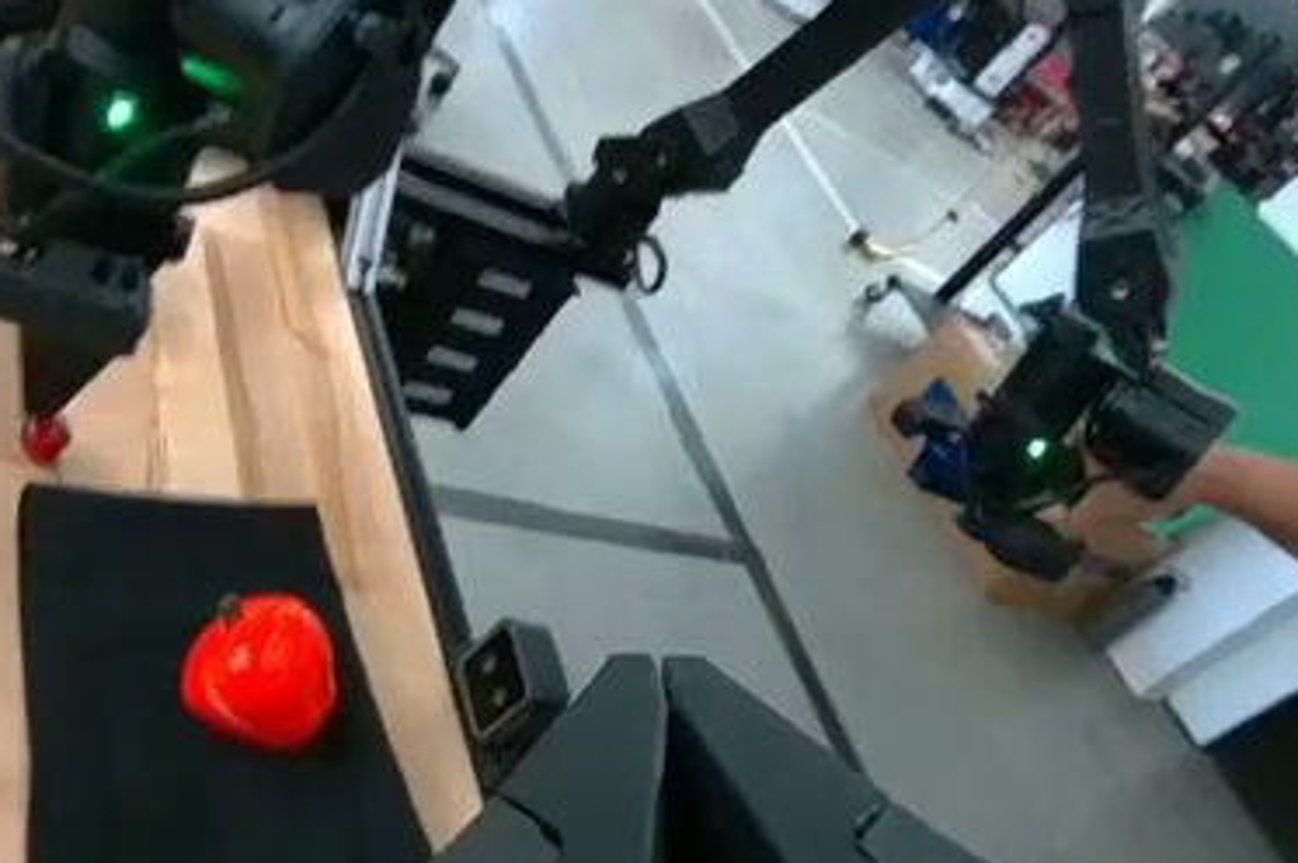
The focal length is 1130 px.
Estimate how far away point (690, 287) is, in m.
3.31
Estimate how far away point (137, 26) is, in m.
0.38
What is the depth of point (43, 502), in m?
0.48
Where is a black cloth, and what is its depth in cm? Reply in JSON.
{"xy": [214, 836], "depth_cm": 43.4}
